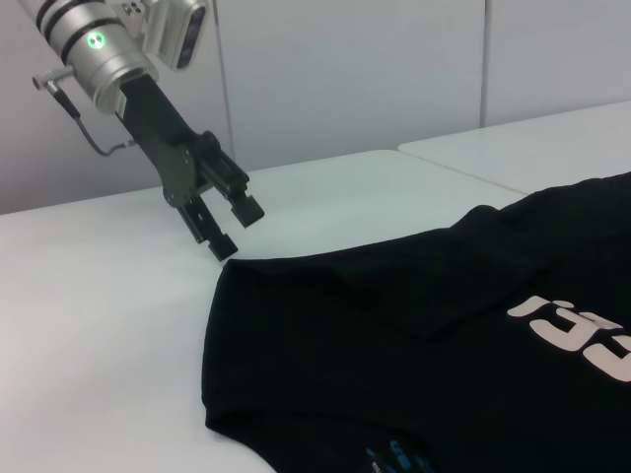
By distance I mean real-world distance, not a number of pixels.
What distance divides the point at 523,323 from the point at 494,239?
13.6cm

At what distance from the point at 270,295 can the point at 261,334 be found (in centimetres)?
5.8

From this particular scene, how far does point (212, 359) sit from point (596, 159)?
0.584 meters

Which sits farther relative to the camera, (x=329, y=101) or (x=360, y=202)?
(x=329, y=101)

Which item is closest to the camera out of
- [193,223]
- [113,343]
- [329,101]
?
[113,343]

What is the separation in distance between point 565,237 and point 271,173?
40.8cm

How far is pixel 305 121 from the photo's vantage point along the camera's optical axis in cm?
88.9

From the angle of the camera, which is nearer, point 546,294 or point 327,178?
point 546,294

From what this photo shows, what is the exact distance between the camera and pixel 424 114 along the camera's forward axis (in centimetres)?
94.4

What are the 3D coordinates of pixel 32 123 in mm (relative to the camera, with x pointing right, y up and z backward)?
(-374, 148, -778)

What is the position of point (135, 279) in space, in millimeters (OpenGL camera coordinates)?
(-160, -36, -515)

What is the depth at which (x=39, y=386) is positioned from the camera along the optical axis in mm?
374

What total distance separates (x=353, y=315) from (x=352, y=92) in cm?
54.8

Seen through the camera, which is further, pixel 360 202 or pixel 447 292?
pixel 360 202

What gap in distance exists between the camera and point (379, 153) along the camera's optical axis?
866mm

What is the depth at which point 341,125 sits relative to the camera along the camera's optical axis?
0.908m

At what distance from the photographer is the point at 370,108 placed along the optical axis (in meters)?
0.913

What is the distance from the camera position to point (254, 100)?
2.810 ft

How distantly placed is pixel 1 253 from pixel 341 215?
34.2 centimetres

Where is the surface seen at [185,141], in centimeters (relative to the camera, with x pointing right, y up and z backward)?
(-10.5, 7.5, -46.3)

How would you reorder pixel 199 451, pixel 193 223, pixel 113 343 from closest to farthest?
1. pixel 199 451
2. pixel 113 343
3. pixel 193 223

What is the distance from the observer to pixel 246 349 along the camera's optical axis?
0.387 metres

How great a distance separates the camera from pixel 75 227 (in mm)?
656
